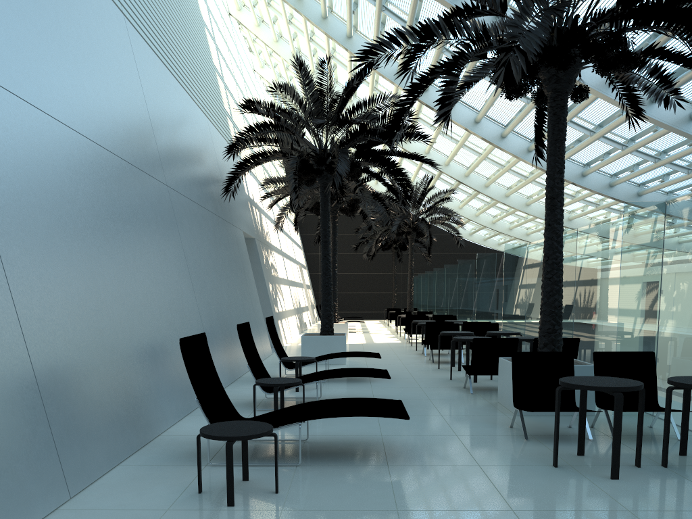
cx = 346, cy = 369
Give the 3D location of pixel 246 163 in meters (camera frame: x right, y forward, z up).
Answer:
(-2.16, 12.85, 4.48)

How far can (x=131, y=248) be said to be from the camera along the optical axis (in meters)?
6.90

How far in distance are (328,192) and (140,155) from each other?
5.87 meters

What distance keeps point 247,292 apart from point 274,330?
3.30 m

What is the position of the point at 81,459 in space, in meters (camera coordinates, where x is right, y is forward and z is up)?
(-2.12, 4.73, -0.72)

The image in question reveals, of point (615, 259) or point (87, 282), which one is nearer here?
point (87, 282)

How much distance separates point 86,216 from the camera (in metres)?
5.84

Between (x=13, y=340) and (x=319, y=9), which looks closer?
(x=13, y=340)

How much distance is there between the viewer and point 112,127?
23.6 ft

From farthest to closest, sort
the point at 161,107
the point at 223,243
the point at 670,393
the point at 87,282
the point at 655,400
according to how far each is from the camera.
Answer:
1. the point at 223,243
2. the point at 161,107
3. the point at 655,400
4. the point at 87,282
5. the point at 670,393

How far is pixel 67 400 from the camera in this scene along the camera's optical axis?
15.5 ft

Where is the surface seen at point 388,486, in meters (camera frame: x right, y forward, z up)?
(0.34, 4.72, -0.94)

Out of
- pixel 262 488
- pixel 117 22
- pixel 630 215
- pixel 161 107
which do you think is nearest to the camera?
pixel 262 488

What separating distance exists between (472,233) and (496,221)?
5929mm

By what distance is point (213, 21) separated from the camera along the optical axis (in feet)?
61.2

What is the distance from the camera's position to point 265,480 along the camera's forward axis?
488 centimetres

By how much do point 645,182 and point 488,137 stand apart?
5.16 meters

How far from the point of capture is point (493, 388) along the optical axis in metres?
9.68

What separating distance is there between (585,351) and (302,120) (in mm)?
8337

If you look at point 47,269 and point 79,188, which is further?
point 79,188

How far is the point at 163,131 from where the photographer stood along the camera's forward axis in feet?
31.2

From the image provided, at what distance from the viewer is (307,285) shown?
34335 millimetres

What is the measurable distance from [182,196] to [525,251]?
7.29 metres
